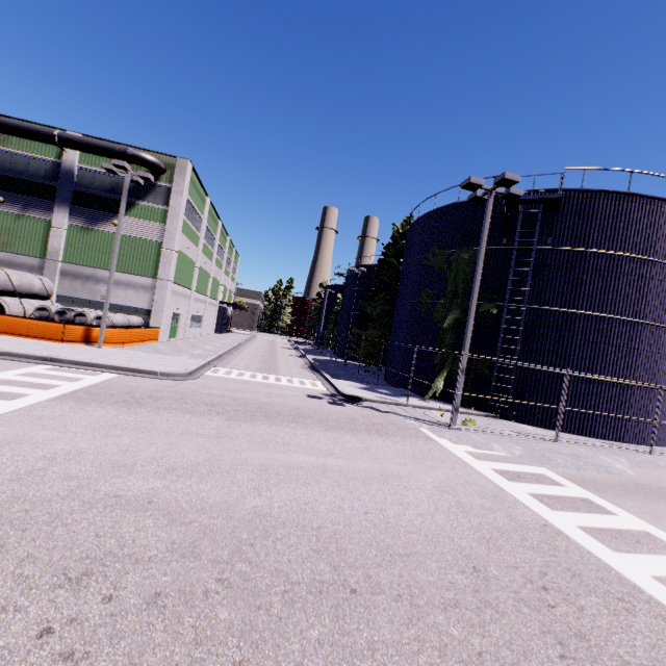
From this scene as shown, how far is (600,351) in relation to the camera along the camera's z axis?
1642 cm

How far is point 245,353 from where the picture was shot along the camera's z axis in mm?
30984

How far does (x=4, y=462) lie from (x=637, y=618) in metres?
10.1

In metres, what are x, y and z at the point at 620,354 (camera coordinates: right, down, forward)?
(14.18, 1.05, 16.41)

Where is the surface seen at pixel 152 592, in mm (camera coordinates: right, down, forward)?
(-1993, 2866, 3676)

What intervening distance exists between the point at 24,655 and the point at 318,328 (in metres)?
64.4

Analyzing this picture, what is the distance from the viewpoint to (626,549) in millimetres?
6309

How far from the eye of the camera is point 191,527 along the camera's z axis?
4.89 metres

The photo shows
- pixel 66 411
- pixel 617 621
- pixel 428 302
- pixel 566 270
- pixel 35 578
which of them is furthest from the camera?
pixel 428 302

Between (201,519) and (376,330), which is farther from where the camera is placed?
(376,330)

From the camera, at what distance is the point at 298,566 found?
14.6ft

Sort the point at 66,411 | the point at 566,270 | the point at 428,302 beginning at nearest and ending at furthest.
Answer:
the point at 66,411
the point at 566,270
the point at 428,302

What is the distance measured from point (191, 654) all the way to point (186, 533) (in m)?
1.83

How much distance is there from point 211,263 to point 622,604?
4473 cm

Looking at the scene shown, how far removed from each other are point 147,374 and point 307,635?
1362cm

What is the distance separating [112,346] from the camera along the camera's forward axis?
66.0 feet

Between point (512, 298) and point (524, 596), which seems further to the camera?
point (512, 298)

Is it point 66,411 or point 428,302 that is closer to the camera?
point 66,411

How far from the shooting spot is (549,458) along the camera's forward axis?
11.5 meters

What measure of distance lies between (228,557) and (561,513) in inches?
285

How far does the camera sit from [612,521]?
24.4ft

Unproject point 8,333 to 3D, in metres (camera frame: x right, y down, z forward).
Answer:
(-16.91, 0.03, 17.38)

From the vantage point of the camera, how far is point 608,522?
7.36m
